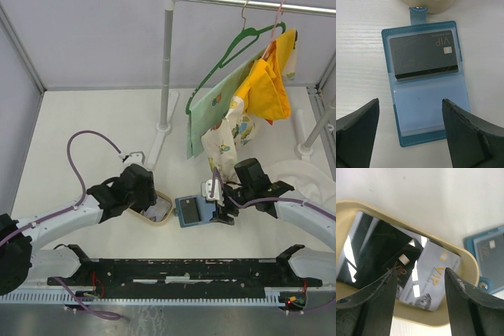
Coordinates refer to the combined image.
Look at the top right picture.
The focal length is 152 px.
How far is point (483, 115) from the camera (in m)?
0.21
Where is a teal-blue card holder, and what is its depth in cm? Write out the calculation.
Location: (423, 81)
Endpoints: (389, 80), (462, 68)
Apparent size = sqrt((462 - 389)**2 + (80 - 68)**2) = 74 px
True size ~ 10.1 cm
Distance = focal length * true size / apparent size = 152 * 10.1 / 74 = 20.7 cm
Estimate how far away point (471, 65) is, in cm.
21.4
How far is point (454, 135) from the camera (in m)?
0.11
